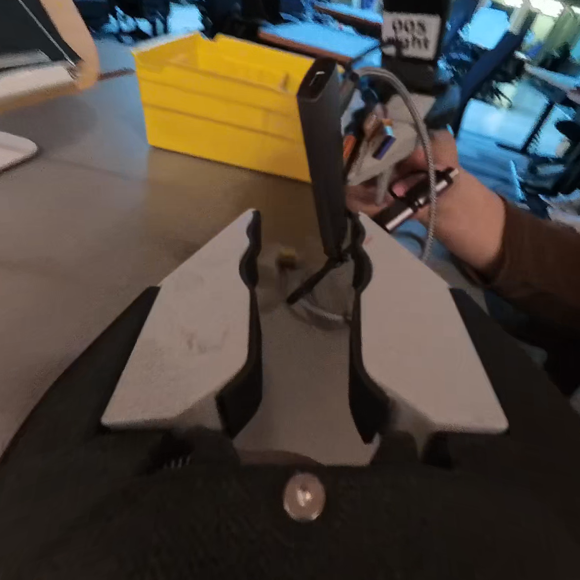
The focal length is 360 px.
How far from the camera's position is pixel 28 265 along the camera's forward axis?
0.256 metres

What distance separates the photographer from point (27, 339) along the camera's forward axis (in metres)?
0.217

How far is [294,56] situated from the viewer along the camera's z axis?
491mm

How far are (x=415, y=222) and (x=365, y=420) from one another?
0.352 meters

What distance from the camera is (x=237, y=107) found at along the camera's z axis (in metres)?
0.363

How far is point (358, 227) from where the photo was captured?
4.64 inches

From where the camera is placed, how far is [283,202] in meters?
0.384

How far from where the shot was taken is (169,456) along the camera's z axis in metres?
0.068

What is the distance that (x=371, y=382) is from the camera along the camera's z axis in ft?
0.235

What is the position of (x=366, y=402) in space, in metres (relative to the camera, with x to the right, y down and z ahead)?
(0.016, 0.022, 0.075)

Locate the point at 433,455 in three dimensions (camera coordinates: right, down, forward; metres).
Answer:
(0.026, 0.029, 0.067)

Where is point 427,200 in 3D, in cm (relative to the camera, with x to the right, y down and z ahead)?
(8.3, -5.4, 20.3)

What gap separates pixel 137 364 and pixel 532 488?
2.85 inches

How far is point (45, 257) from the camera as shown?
0.264m

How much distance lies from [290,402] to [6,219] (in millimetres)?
258
